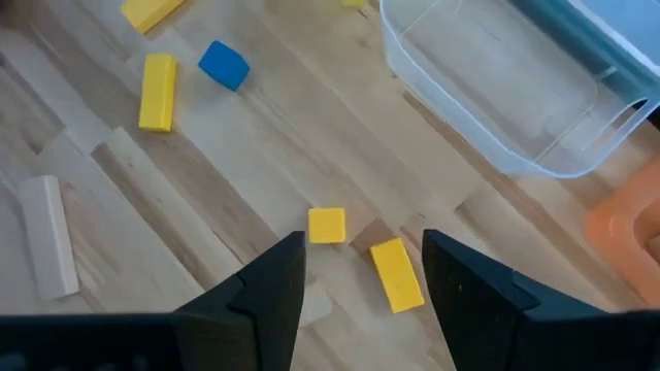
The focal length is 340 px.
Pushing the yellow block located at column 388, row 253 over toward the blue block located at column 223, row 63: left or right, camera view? Left.
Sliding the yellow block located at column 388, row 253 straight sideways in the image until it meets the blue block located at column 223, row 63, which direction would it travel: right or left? Left.
